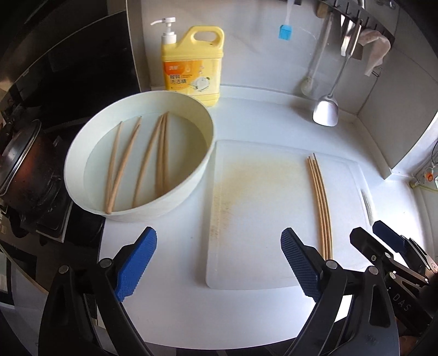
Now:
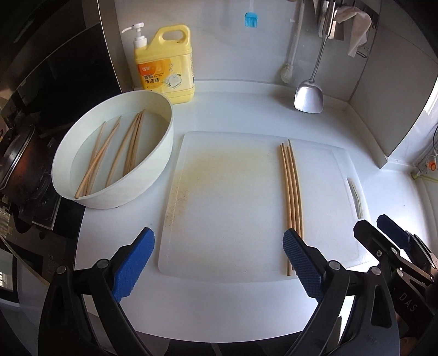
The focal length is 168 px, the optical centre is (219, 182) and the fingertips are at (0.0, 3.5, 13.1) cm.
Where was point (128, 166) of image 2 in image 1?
[161, 173]
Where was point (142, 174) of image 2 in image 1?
[188, 187]
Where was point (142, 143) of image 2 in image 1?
[173, 148]
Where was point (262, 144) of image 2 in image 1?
[292, 157]
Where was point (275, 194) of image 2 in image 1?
[308, 206]
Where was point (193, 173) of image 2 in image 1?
[232, 184]
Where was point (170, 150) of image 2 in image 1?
[208, 159]
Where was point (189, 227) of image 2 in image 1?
[236, 240]
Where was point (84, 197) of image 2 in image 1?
[121, 212]
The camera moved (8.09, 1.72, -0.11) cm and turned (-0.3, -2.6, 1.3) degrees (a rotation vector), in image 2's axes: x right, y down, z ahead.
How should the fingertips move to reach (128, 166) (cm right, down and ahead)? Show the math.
Match in image 1: (161, 173)
Lens distortion: too large to triangulate
Depth by eye ≈ 27.5 cm
Right of the camera ≈ -16.7 cm
Down from the camera ≈ -3.1 cm
Offset = (right, down, depth) − fingertips = (-16.7, -3.1, 27.5) − (0.0, 3.5, 13.1) = (-16.7, -6.6, 14.4) cm
Between the fingers? no
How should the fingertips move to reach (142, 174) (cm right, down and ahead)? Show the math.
Match in image 1: (188, 187)
Lens distortion: too large to triangulate
Depth by eye ≈ 22.6 cm
Right of the camera ≈ -11.1 cm
Down from the camera ≈ -1.2 cm
Offset = (right, down, depth) − fingertips = (-11.1, -1.2, 22.6) − (0.0, 3.5, 13.1) = (-11.1, -4.7, 9.5) cm
Between the fingers? no
